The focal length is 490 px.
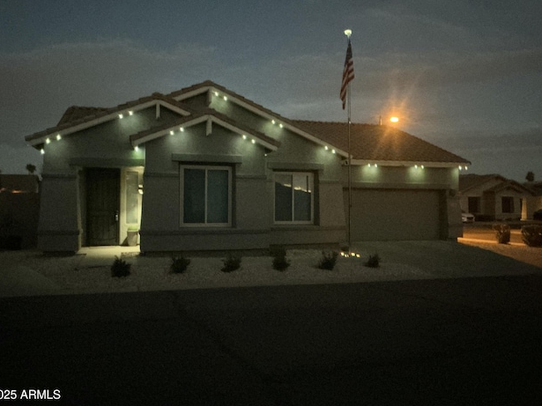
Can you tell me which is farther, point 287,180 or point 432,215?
point 432,215

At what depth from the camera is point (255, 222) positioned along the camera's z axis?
49.6 ft

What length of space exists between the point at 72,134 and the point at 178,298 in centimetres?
804

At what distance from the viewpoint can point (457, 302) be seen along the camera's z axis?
9.29m

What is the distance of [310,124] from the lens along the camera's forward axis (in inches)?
916

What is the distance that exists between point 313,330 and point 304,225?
391 inches

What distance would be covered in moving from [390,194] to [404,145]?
3.01m

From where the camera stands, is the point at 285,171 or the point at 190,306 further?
the point at 285,171

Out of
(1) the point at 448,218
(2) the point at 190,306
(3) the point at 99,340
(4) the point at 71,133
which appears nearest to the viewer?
(3) the point at 99,340

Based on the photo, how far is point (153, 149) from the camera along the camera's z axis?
1438 cm

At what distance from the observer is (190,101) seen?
1750 cm

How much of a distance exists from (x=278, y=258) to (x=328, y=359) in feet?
22.8

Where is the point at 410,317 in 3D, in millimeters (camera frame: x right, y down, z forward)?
(2266, 1864, 7922)

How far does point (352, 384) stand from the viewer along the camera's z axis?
4.97m

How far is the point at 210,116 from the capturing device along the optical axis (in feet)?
47.8

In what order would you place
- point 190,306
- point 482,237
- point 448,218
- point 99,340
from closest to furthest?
point 99,340 → point 190,306 → point 448,218 → point 482,237

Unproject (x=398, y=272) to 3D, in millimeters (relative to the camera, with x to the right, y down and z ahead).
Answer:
(3423, 1864, 13038)

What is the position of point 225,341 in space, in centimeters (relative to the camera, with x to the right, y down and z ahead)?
(-60, 182, 642)

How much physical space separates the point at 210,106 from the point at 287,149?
10.4ft

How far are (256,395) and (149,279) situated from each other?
276 inches

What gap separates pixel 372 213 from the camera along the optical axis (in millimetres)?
19856

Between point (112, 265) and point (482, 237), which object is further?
point (482, 237)

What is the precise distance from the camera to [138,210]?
54.6 ft
